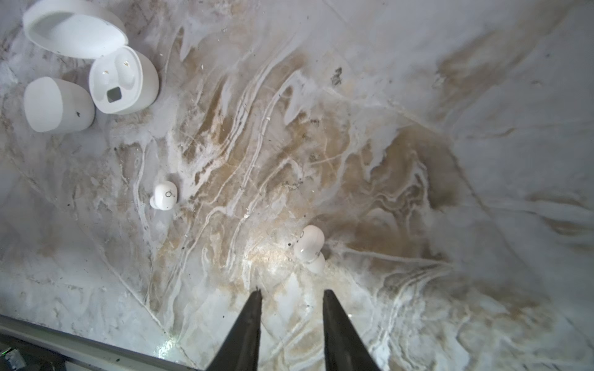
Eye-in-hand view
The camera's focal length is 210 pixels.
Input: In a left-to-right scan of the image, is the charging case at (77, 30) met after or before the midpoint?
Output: before
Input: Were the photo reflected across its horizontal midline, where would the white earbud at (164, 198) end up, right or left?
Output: left
